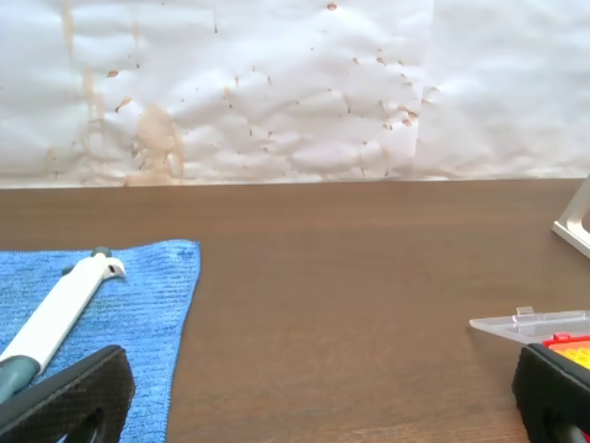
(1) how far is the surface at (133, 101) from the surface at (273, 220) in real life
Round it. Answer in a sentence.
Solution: From the surface at (273, 220) to the surface at (133, 101) it is 26 centimetres.
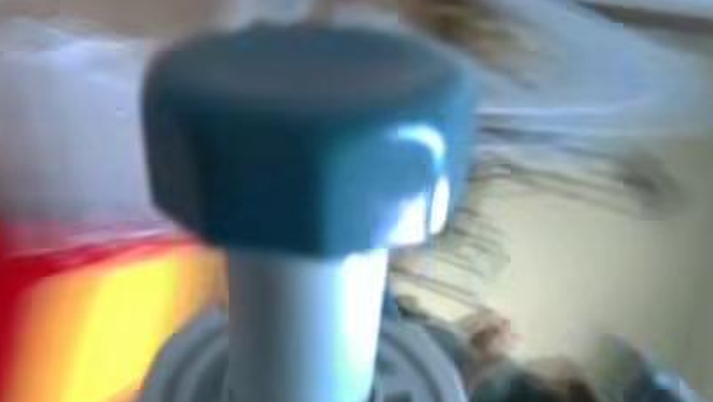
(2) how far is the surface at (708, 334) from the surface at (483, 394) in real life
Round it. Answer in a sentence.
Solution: From the surface at (483, 394) to the surface at (708, 334) it is 172 centimetres.
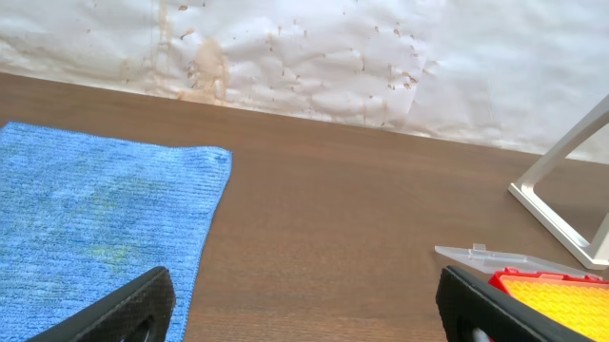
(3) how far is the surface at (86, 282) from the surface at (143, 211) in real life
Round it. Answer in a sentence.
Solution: From the surface at (143, 211) to the surface at (86, 282) it is 9 centimetres.
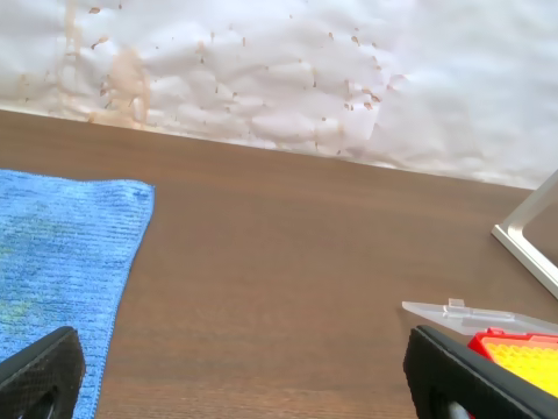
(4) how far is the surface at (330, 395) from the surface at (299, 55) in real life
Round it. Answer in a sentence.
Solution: From the surface at (299, 55) to the surface at (330, 395) it is 46 centimetres.
